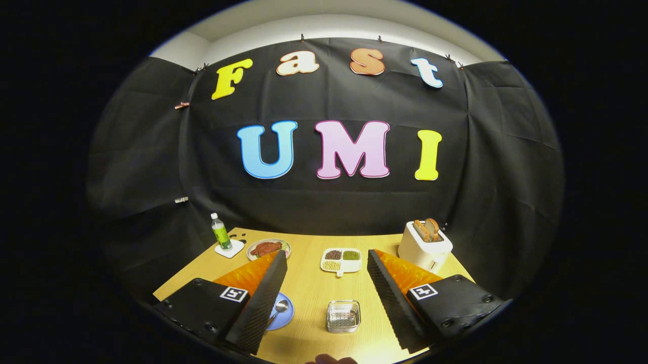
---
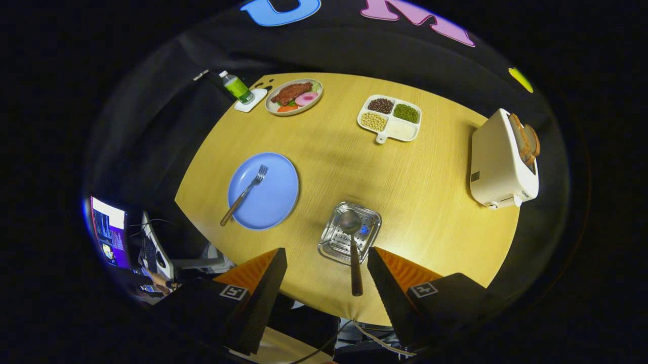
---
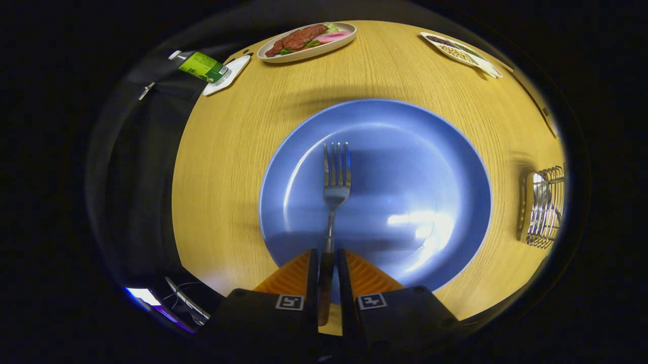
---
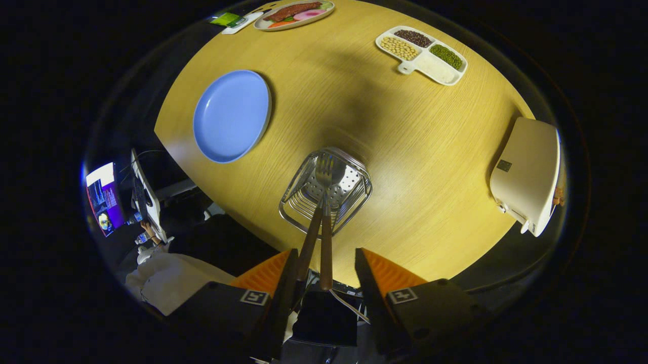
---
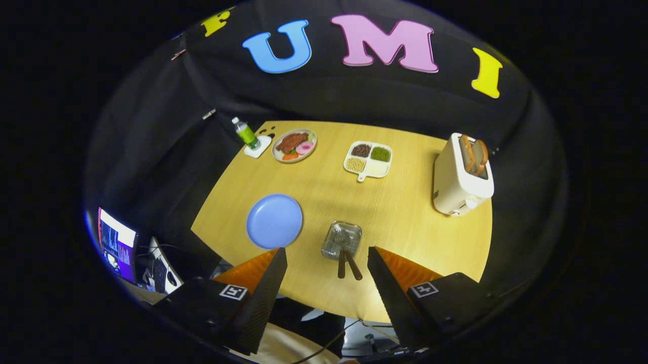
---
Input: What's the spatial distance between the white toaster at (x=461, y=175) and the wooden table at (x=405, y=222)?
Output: 8.2in
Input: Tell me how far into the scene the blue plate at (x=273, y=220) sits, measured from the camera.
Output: 19.4in
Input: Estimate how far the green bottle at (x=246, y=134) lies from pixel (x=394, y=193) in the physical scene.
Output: 25.1in
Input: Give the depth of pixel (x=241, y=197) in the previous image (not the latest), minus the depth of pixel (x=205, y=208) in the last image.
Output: -11.1in
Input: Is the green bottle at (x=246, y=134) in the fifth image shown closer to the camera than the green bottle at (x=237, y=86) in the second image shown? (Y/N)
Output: N
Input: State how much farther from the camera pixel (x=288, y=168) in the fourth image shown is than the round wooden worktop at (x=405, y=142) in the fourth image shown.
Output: 2.1in
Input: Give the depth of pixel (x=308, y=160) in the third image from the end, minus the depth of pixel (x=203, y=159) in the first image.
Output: -23.6in
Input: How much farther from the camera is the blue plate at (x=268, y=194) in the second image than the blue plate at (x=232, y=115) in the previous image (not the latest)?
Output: 4.7in
